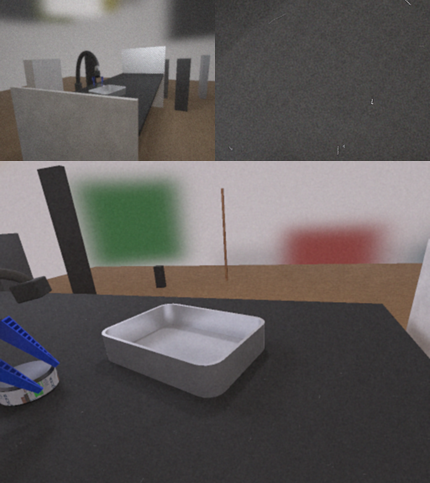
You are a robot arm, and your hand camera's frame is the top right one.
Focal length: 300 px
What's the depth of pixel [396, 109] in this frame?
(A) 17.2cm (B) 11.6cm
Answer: A
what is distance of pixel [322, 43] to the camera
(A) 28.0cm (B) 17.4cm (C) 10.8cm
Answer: B
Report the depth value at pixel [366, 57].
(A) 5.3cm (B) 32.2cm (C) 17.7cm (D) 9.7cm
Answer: C
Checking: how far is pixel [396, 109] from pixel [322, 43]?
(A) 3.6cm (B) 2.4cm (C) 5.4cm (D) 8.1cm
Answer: C
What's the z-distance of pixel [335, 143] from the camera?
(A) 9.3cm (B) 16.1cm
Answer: B
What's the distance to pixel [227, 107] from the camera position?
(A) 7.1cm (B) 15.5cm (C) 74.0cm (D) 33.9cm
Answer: B
